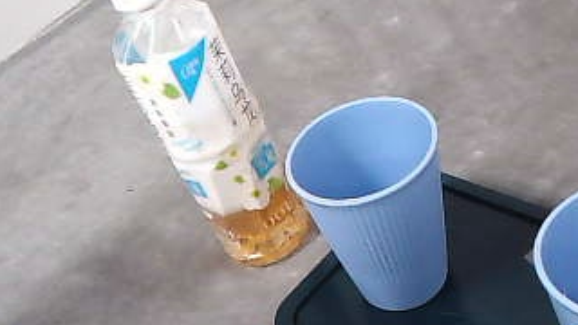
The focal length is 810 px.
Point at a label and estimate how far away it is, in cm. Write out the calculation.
Location: (192, 92)
Edges: (167, 149), (254, 99)
Span in pixels = sqrt((254 - 167)**2 + (149 - 99)**2) = 100 px
Real span ~ 5.8 cm
Depth = focal length * real span / span in pixels = 810 * 5.8 / 100 = 47.0 cm
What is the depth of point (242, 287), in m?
0.536
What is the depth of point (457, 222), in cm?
51.3
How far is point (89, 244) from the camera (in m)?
0.617
